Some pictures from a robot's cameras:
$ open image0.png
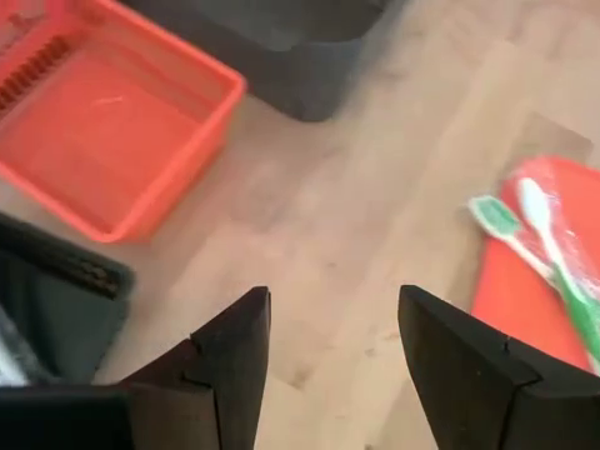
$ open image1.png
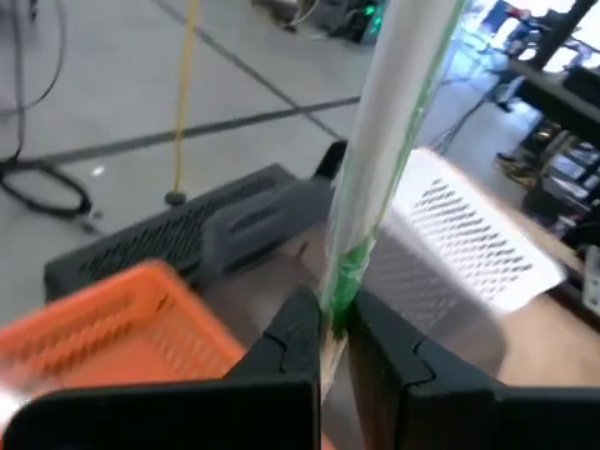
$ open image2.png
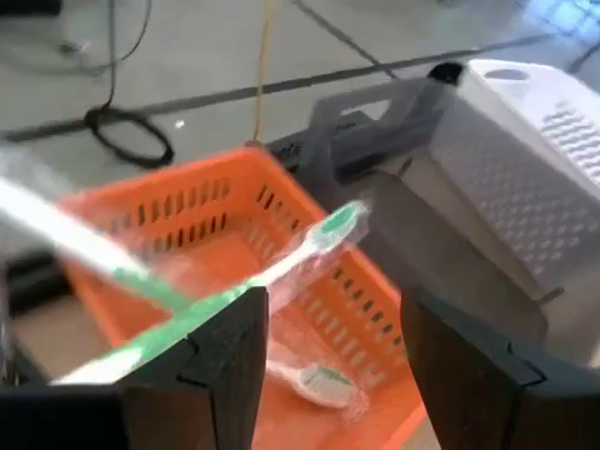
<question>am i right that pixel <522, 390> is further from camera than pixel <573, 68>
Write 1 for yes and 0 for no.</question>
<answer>0</answer>
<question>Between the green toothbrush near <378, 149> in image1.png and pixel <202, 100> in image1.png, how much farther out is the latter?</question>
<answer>219.0 cm</answer>
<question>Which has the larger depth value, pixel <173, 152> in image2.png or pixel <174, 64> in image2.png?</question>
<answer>pixel <174, 64> in image2.png</answer>
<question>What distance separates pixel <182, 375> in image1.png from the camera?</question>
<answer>24.8 cm</answer>
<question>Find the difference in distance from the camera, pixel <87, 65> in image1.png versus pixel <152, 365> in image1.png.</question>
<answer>181.6 cm</answer>
